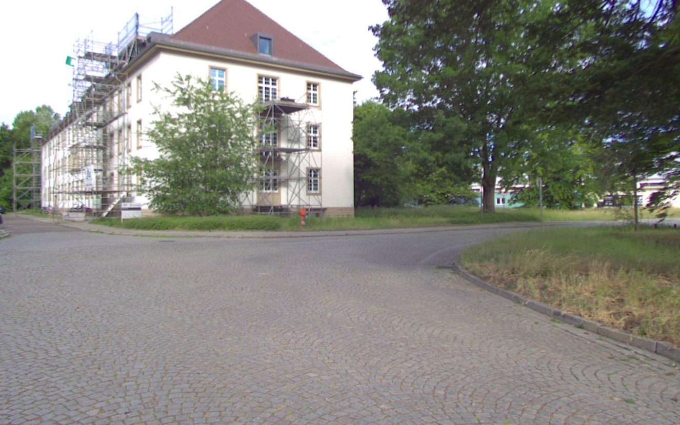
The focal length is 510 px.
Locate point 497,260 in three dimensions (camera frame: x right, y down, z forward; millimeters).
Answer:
(3722, 1083, 12414)

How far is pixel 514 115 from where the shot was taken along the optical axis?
33.6 meters

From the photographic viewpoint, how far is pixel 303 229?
26819mm

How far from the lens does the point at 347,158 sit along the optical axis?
4385 cm

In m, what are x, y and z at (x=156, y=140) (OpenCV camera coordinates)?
(-11.22, -4.28, 30.62)

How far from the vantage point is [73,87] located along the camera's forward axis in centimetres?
4681

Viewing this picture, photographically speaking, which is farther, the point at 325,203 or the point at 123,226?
the point at 325,203

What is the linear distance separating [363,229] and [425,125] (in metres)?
11.9

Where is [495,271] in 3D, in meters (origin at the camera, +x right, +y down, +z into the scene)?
(2.99, 1.10, 10.13)

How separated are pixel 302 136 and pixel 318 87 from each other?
171 inches

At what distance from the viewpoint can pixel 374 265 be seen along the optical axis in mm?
12563

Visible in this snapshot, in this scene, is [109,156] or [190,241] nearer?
[190,241]

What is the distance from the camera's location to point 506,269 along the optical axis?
405 inches

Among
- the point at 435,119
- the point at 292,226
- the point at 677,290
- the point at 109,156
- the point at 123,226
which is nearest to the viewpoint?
the point at 677,290

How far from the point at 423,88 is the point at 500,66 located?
25499 mm

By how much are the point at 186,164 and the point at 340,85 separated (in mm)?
19087

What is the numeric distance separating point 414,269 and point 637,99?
5656 millimetres

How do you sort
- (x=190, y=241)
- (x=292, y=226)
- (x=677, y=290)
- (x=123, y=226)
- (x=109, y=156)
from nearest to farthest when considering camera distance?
(x=677, y=290) < (x=190, y=241) < (x=292, y=226) < (x=123, y=226) < (x=109, y=156)

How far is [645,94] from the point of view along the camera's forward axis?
7.98 meters

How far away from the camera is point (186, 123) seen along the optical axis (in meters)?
29.9

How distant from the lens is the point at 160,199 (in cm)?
2969

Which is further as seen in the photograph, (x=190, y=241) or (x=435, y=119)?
(x=435, y=119)

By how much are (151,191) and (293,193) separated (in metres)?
12.9
